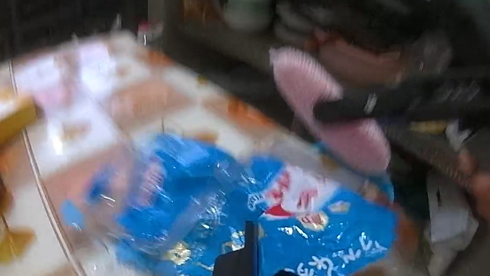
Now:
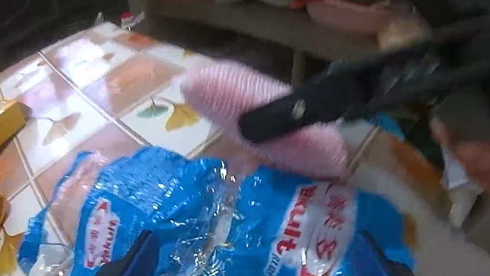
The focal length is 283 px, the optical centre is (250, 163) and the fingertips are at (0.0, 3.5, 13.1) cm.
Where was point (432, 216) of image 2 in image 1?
[410, 265]
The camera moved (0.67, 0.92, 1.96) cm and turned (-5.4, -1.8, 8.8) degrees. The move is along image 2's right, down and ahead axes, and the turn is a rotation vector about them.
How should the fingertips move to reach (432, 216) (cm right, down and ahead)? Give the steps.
Match in image 1: (410, 265)
Lens distortion: too large to triangulate
Estimated depth ≈ 17.9 cm
Right of the camera ≈ 13.7 cm
Down from the camera ≈ 4.0 cm
From the fingertips = (right, down, depth) - fingertips = (13.7, 4.0, 17.9) - (0.0, 3.5, 13.1) = (13.7, 0.5, 4.8) cm
If I closed now, would that point be between the fingertips? no
